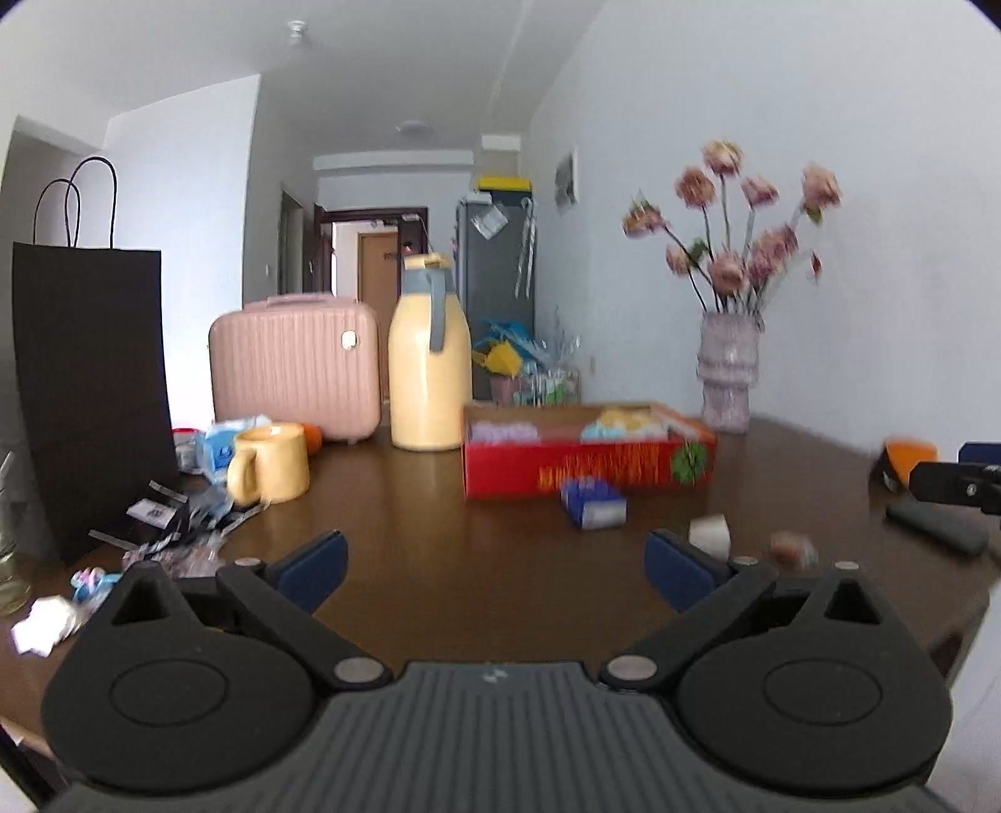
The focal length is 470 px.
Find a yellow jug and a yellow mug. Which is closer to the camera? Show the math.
Yellow jug: pixel (430, 357), depth ~ 71.8 cm
Yellow mug: pixel (271, 463), depth ~ 51.3 cm
Compare the depths: 51.3 < 71.8
Answer: yellow mug
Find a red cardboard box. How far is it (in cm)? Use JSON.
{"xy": [589, 466], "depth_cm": 55.1}
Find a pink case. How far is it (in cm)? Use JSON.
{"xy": [296, 366], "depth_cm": 72.2}
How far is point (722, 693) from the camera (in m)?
0.049
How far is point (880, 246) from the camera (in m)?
0.613
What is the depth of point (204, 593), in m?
0.076
